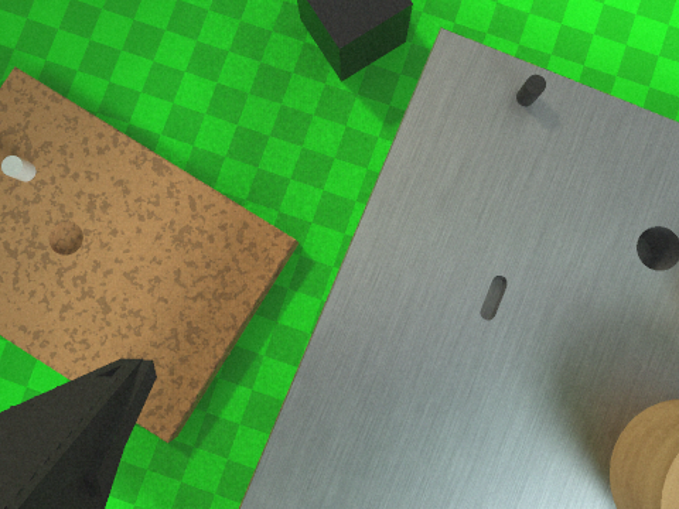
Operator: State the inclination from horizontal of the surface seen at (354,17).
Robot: 0°
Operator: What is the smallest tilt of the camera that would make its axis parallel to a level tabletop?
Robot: 85°
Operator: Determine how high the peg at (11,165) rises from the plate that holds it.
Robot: 1cm
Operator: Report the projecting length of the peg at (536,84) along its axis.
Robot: 1cm
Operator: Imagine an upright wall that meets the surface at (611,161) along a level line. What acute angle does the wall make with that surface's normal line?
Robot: 0°
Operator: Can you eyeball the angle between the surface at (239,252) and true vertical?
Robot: 90°
